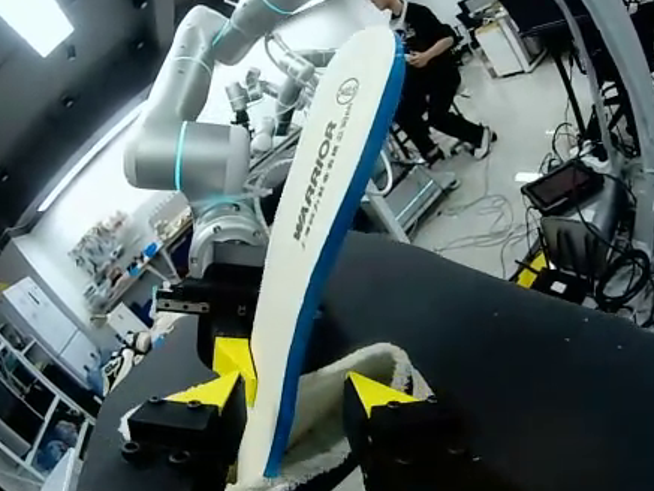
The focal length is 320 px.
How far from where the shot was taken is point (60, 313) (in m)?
3.06

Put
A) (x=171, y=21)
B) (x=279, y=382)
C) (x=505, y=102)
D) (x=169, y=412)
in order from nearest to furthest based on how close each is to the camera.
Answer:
(x=169, y=412), (x=279, y=382), (x=505, y=102), (x=171, y=21)

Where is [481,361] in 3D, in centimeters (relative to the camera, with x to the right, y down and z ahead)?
(10.3, 7.4, 18.1)

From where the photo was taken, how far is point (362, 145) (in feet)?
0.30

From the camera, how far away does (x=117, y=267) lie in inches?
151.66

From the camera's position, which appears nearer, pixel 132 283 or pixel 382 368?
pixel 382 368

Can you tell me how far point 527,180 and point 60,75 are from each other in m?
4.65

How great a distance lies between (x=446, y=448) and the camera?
0.07 meters

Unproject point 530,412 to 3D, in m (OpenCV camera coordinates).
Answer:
(0.116, 0.089, 0.131)

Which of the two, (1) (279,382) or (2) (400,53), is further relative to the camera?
(1) (279,382)

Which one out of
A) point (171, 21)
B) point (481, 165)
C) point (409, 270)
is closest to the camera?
point (409, 270)

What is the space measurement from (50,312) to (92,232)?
1.32 meters

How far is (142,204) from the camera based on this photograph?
3.96 m

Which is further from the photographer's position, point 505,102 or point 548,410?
point 505,102

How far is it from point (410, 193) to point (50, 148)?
4.57 metres

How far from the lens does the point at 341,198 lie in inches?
3.73

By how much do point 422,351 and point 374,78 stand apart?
0.629 feet

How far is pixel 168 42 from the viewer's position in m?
3.33

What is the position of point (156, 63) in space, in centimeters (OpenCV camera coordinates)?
(-233.9, -265.3, 348.6)

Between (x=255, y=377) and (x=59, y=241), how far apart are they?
196.46 inches

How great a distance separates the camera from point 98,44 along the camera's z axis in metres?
2.46

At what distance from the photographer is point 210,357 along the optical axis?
251mm

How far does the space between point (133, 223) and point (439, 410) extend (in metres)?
4.77
